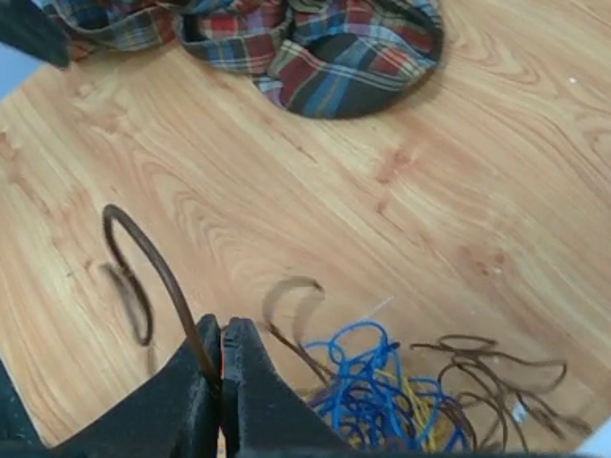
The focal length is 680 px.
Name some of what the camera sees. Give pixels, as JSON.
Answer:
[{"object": "dark brown wire", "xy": [153, 257]}]

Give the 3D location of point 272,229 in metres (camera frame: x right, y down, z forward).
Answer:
(-0.022, 0.000, 0.442)

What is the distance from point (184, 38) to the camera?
52.2cm

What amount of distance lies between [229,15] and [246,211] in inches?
6.01

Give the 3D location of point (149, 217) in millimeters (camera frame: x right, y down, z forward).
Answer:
(-110, -8, 477)

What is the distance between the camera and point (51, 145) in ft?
1.777

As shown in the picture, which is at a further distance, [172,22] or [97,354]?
[172,22]

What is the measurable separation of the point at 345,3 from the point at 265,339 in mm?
236

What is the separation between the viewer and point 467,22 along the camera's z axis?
475 mm

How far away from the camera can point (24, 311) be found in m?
0.469

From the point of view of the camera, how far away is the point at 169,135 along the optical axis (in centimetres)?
50.8

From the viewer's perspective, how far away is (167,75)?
54.0 centimetres

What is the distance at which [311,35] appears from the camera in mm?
479

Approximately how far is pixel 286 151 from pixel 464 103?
0.119 meters

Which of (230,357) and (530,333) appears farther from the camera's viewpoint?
(530,333)

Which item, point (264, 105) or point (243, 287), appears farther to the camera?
point (264, 105)

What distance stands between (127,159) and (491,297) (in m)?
0.284

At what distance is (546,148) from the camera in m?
0.412
